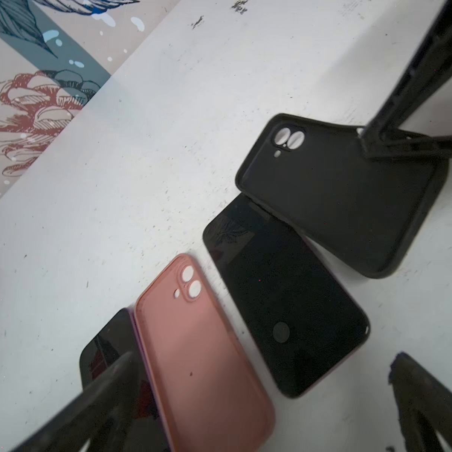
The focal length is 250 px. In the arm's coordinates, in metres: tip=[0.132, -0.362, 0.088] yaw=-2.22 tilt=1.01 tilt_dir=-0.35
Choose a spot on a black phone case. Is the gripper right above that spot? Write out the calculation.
Black phone case: at (358, 203)
Where the gripper would land: (313, 365)
Gap right in the picture ≈ 0.044 m
Gap up in the picture ≈ 0.086 m
Picture right, in the arm's axes = (cos(yaw), sin(yaw)) = (cos(-2.22), sin(-2.22)) = (-0.605, -0.797)
Picture up, in the arm's axes = (-sin(yaw), cos(yaw)) = (0.797, -0.605)
Move = gap right * picture right + gap up * picture up = 0.044 * (-0.605, -0.797) + 0.086 * (0.797, -0.605) = (0.042, -0.087) m
New position = tip + move = (0.132, -0.362) + (0.042, -0.087) = (0.174, -0.449) m
Length of the move = sqrt(0.042^2 + (-0.087)^2) = 0.097 m
Lined up (within 0.02 m)? 0.097 >= 0.02, so no
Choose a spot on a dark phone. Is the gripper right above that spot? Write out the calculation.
Dark phone: at (307, 325)
Where the gripper would land: (313, 365)
Gap right in the picture ≈ -0.001 m
Gap up in the picture ≈ 0.022 m
Picture right, in the arm's axes = (cos(yaw), sin(yaw)) = (cos(-2.22), sin(-2.22)) = (-0.605, -0.797)
Picture up, in the arm's axes = (-sin(yaw), cos(yaw)) = (0.797, -0.605)
Move = gap right * picture right + gap up * picture up = -0.001 * (-0.605, -0.797) + 0.022 * (0.797, -0.605) = (0.018, -0.013) m
New position = tip + move = (0.132, -0.362) + (0.018, -0.013) = (0.150, -0.375) m
Length of the move = sqrt(0.018^2 + (-0.013)^2) = 0.022 m
Lined up (within 0.02 m)? 0.022 >= 0.02, so no
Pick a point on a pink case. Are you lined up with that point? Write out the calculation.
Pink case: at (214, 403)
Where the gripper would land: (313, 365)
Gap right in the picture ≈ -0.073 m
Gap up in the picture ≈ -0.023 m
Picture right, in the arm's axes = (cos(yaw), sin(yaw)) = (cos(-2.22), sin(-2.22)) = (-0.605, -0.797)
Picture up, in the arm's axes = (-sin(yaw), cos(yaw)) = (0.797, -0.605)
Move = gap right * picture right + gap up * picture up = -0.073 * (-0.605, -0.797) + (-0.023) * (0.797, -0.605) = (0.026, 0.072) m
New position = tip + move = (0.132, -0.362) + (0.026, 0.072) = (0.158, -0.290) m
Length of the move = sqrt(0.026^2 + 0.072^2) = 0.077 m
Lined up (within 0.02 m)? 0.077 >= 0.02, so no
